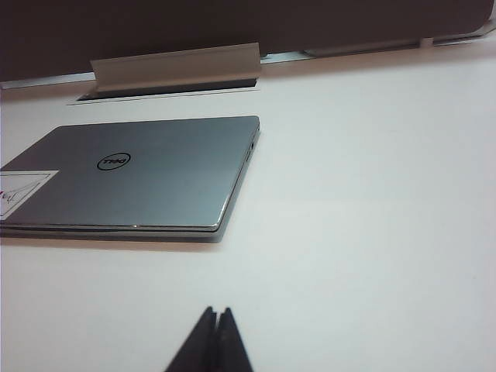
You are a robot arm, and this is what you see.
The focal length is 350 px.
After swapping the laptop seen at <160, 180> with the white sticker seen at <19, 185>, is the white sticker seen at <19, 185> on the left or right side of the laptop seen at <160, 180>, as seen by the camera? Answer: Right
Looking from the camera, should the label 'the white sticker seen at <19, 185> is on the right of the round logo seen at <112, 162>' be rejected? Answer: Yes
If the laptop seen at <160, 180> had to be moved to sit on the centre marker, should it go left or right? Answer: Right
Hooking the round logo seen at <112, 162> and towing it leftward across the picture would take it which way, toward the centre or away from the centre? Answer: Away from the centre
